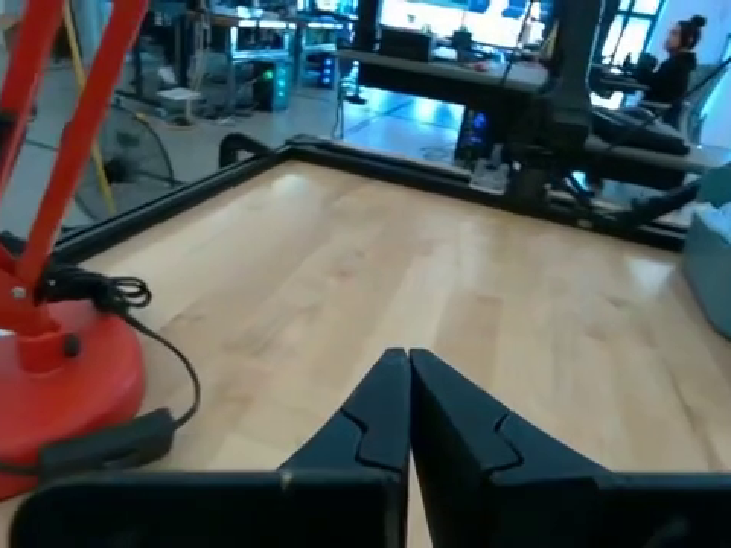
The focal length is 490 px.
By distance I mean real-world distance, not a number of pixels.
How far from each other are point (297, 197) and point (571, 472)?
2.002 ft

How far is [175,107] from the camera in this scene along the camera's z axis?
180.06 inches

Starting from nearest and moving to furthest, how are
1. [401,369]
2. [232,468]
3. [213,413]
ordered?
1. [401,369]
2. [232,468]
3. [213,413]

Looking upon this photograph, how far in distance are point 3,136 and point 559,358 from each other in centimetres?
38.8

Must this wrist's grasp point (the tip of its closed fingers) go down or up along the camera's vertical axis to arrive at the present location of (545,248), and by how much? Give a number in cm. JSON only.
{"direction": "up", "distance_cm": 5.1}

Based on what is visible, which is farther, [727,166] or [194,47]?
[194,47]

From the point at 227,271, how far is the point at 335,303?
0.105 meters

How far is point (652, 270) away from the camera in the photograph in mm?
601

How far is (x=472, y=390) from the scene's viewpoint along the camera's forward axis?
8.3cm

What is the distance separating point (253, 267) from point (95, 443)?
0.246 m

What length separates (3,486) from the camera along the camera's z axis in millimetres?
221

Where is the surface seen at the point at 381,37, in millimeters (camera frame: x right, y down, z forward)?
(34, -508, 1061)

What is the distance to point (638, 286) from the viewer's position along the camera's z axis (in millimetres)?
553

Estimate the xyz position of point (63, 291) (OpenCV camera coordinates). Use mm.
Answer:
(-180, 10, 289)

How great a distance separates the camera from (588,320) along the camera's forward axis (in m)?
0.466

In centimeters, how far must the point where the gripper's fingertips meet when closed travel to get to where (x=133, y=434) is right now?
18.9

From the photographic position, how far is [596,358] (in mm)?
408

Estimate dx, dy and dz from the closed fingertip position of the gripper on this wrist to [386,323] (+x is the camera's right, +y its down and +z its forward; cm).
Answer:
(0.8, 2.1, 29.8)

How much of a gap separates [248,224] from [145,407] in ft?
0.939

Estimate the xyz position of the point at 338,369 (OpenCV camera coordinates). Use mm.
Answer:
(-19, 67, 348)

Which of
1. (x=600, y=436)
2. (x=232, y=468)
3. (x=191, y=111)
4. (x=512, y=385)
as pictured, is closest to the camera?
(x=232, y=468)

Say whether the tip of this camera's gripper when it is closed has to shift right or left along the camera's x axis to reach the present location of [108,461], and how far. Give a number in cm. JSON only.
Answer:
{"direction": "left", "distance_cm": 13.2}

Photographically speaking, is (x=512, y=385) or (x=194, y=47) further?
(x=194, y=47)

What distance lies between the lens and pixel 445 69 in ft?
3.332

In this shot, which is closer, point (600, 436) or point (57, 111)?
point (600, 436)

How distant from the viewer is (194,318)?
14.69 inches

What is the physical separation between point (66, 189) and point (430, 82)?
0.932m
